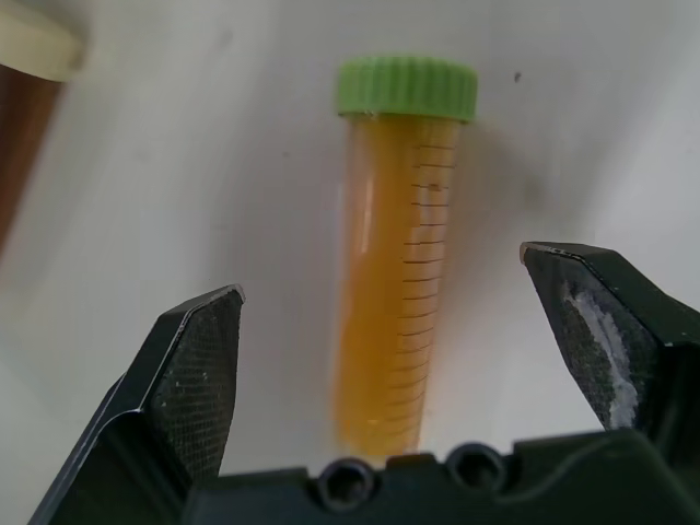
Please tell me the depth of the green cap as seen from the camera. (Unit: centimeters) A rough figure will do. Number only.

10

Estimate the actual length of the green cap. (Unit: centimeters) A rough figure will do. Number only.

3

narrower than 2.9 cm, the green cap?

yep

